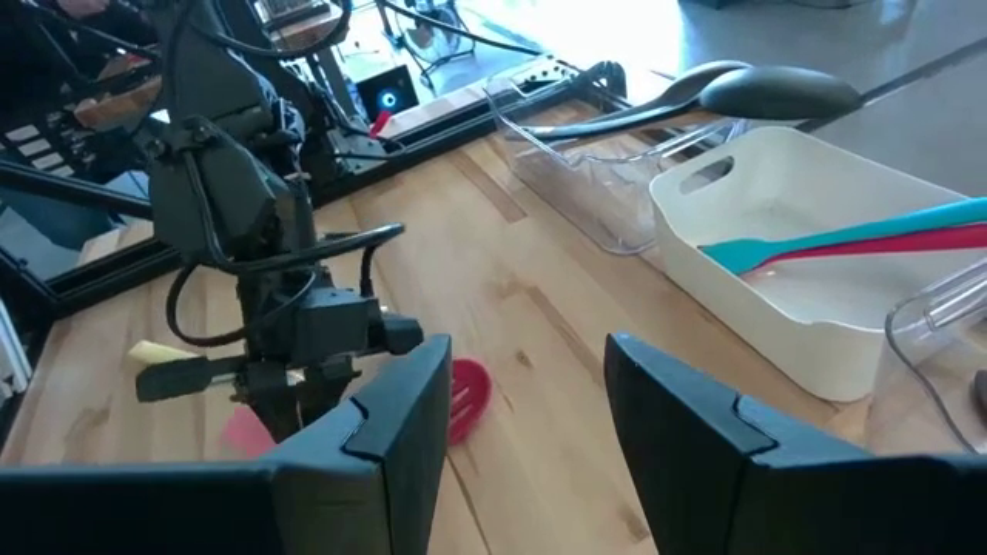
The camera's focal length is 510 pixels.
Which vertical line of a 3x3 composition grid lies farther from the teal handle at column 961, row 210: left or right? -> Left
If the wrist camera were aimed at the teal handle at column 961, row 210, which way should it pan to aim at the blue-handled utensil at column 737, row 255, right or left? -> Left
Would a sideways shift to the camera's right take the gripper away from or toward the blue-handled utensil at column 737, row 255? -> Toward
